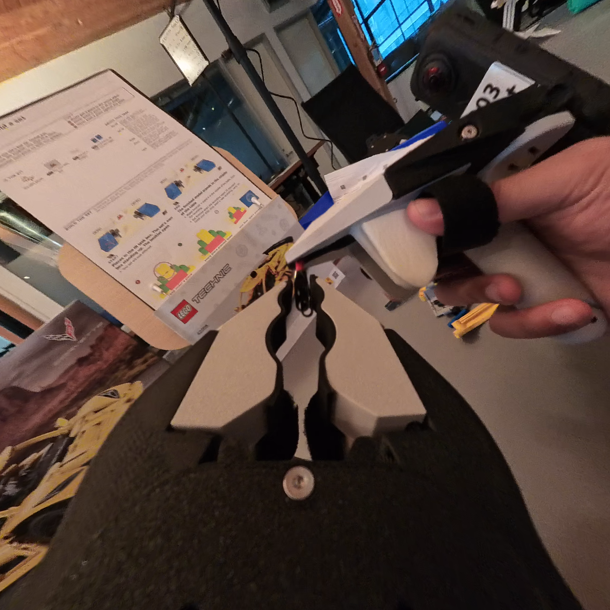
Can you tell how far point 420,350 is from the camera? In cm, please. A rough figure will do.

Estimated at 28 cm.

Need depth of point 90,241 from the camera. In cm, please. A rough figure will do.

That's 38 cm.

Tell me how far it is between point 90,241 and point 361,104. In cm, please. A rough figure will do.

Straight line: 143 cm.

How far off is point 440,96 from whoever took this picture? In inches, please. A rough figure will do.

I'd estimate 7 in.

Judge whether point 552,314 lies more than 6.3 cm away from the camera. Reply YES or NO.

YES

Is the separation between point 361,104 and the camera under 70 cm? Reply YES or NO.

NO

